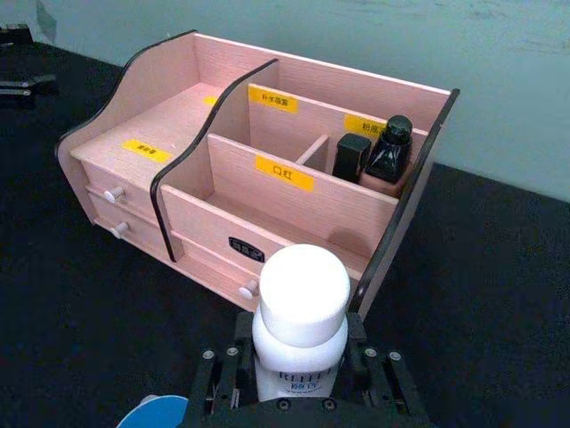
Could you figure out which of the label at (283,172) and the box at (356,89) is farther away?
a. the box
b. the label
a. the box
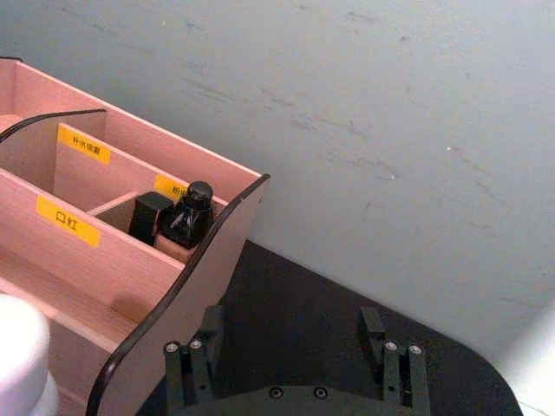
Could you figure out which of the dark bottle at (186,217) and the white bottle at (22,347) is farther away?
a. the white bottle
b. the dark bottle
b. the dark bottle
